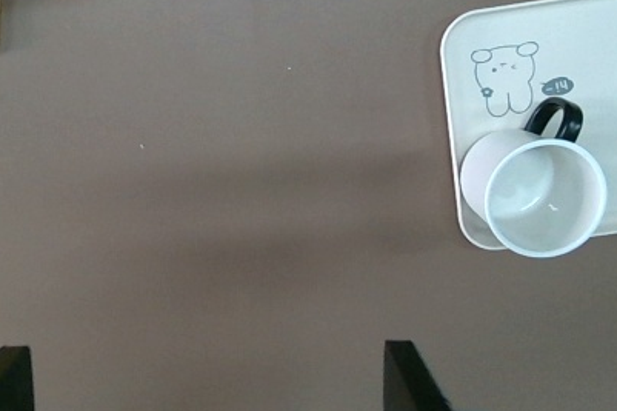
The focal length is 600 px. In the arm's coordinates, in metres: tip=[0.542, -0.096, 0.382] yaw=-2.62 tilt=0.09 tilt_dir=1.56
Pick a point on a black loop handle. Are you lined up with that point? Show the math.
Black loop handle: pixel (571, 125)
Spot straight below the gripper: (258, 128)
Error right in the picture ≈ 0.252 m
Error up in the picture ≈ 0.009 m
Picture right, in the arm's axes = (cos(yaw), sin(yaw)) = (cos(-2.62), sin(-2.62)) = (-0.867, -0.498)
Picture up, in the arm's axes = (-sin(yaw), cos(yaw)) = (0.498, -0.867)
Move = error right × picture right + error up × picture up = 0.252 × (-0.867, -0.498) + 0.009 × (0.498, -0.867) = (-0.214, -0.133) m
Goal = tip + move = (0.542, -0.096) + (-0.214, -0.133) = (0.328, -0.229) m
Distance to move = √((-0.214)² + (-0.133)²) = 0.252 m
Lined up (within 0.02 m)? 0.252 ≥ 0.02, so no
